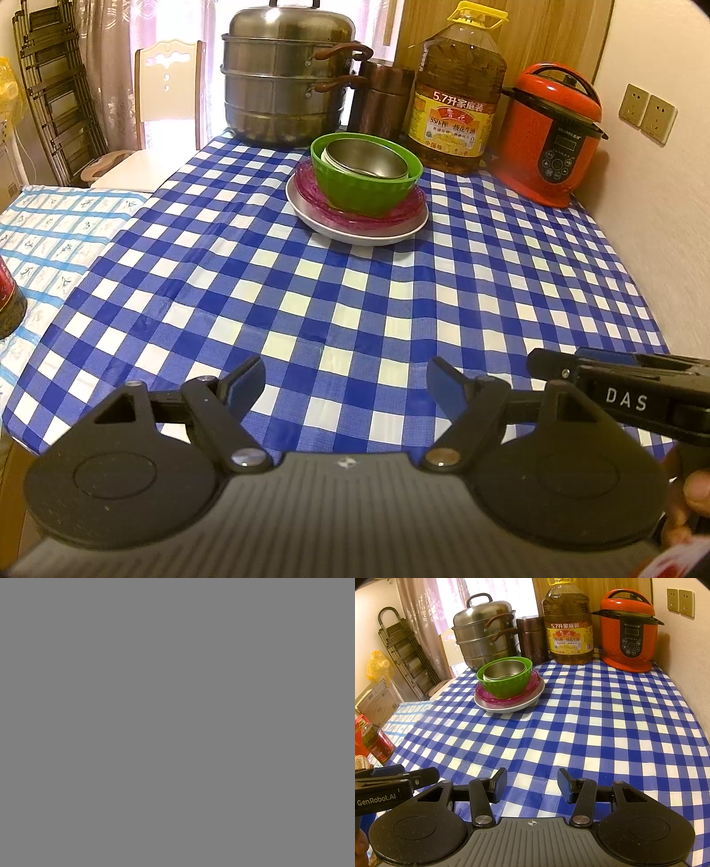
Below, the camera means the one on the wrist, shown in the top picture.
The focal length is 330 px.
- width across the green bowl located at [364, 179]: 124 mm.
